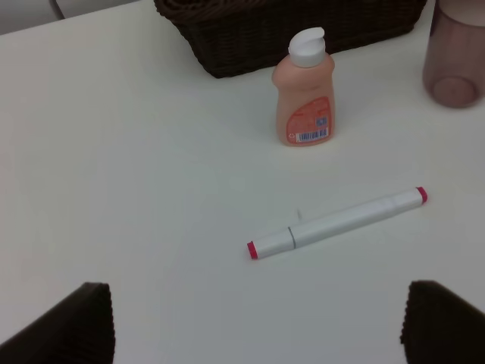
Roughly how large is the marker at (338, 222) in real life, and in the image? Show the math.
Real size ≈ 15.6 cm
Endpoints: (250, 250), (427, 195)
Size in pixels = √((427 − 250)² + (250 − 195)²) = 185 px
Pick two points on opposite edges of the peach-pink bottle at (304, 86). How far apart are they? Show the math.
Real size ≈ 4.9 cm
Endpoints: (276, 86), (333, 86)
Size in pixels = 333 − 276 = 57 px
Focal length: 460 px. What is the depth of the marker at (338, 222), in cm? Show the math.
Distance from the camera = focal length × real size ÷ size in pixels = 460 × 15.6 ÷ 185 = 38.8 cm
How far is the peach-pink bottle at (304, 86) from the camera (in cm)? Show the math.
Distance from the camera = focal length × real size ÷ size in pixels = 460 × 4.9 ÷ 57 = 39.5 cm
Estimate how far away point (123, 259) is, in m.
0.40
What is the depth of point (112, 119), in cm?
49.1
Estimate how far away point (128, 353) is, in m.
0.35
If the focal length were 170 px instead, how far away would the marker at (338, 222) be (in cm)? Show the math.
Distance from the camera = focal length × real size ÷ size in pixels = 170 × 15.6 ÷ 185 = 14.3 cm
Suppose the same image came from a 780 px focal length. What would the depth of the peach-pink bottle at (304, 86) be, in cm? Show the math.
Distance from the camera = focal length × real size ÷ size in pixels = 780 × 4.9 ÷ 57 = 67.1 cm
